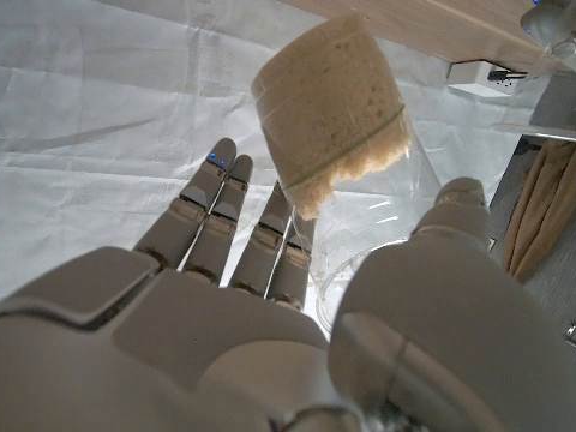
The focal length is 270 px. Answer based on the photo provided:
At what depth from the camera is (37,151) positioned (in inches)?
16.19

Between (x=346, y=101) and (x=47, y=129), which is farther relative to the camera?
(x=47, y=129)

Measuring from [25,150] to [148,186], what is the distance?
0.195m

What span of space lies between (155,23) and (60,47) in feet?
0.492

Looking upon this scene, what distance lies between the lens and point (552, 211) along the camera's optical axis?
5.231 ft

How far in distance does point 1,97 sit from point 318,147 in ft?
1.801

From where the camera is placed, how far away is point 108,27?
15.96 inches

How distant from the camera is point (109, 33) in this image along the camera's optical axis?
1.339ft

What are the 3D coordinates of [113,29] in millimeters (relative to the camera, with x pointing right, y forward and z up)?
(-281, 409, 277)

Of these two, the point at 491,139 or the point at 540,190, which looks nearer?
the point at 491,139

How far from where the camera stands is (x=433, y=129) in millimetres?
741

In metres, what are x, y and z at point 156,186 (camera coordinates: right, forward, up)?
(-0.260, 0.503, 0.053)

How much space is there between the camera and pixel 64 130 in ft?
1.370

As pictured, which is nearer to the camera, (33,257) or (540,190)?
(33,257)

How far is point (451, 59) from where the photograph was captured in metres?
0.675

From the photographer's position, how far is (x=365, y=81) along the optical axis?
10.4 cm

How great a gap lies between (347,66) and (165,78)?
461 mm

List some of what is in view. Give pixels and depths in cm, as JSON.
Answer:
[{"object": "sugar", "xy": [333, 108], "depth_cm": 10.4}]
